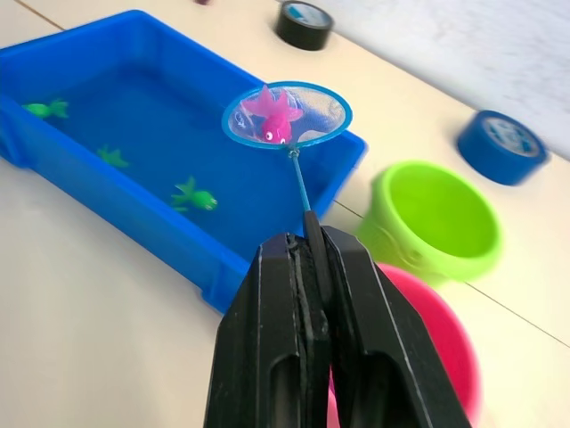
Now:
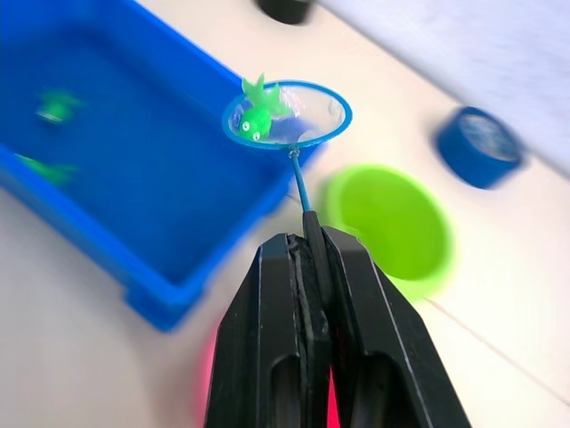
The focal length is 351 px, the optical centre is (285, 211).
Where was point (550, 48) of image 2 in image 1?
[556, 51]
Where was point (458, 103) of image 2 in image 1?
[473, 109]
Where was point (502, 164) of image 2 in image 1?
[526, 159]
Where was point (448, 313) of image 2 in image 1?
[495, 298]
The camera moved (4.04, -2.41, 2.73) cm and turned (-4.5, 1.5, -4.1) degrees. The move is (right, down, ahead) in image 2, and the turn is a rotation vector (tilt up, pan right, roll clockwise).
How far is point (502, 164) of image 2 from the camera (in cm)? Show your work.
Same point in image 1: (526, 159)
Lens distortion: small
With the camera's turn undone = (526, 159) rotated by (4.5, -1.5, 4.1) degrees = (520, 149)
Parallax in x = 520 - 502 = 18 px
Pixels from centre = 520 - 285 = 235 px
Depth = (focal length * move right - pixels from centre * move ahead) / parallax = (351 * 4.04 - 235 * 2.73) / 18 = (1418.04 - 641.55) / 18 = 776.49 / 18 = 43.1 cm
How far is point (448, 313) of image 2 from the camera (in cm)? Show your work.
Same point in image 1: (495, 298)
Lens distortion: small
With the camera's turn undone = (495, 298) rotated by (4.5, -1.5, 4.1) degrees = (474, 282)
Parallax in y = 282 - 313 = -31 px
Pixels from centre = 282 - 211 = 71 px
Depth = (focal length * move down - pixels from centre * move ahead) / parallax = (351 * (-2.41) - 71 * 2.73) / (-31) = (-845.91 - 193.83) / (-31) = -1039.74 / (-31) = 33.5 cm
